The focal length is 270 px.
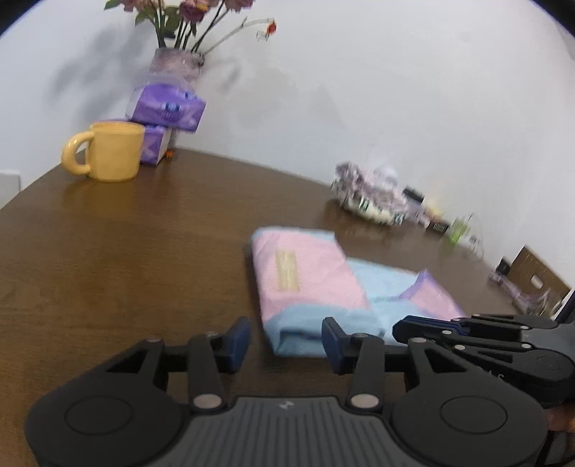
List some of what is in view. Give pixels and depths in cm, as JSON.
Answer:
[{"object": "brown round table", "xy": [126, 269], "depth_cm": 19.9}, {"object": "yellow mug", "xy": [108, 155], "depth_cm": 29.7}]

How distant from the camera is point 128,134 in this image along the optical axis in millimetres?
301

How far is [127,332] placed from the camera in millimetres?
153

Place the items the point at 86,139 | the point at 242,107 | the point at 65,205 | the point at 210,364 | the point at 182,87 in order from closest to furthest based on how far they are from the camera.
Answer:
the point at 210,364
the point at 65,205
the point at 86,139
the point at 182,87
the point at 242,107

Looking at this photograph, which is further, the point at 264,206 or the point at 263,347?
the point at 264,206

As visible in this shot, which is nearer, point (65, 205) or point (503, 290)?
point (65, 205)

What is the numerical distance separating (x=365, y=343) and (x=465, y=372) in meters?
0.041

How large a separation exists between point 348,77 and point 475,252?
2.834 feet

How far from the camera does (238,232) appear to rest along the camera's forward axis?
32.7 cm

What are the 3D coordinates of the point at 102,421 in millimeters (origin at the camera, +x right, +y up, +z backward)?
(-44, -39, -44)

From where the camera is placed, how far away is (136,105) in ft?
1.126

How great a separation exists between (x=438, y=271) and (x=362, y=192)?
23.9 centimetres

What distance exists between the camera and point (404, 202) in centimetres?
60.2

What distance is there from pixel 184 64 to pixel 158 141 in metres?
0.203

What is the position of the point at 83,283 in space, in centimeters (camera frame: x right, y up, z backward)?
(-16.2, -1.8, -16.7)

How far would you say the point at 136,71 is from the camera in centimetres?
46.9

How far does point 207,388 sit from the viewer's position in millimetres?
64

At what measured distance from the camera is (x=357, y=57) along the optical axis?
58.8cm
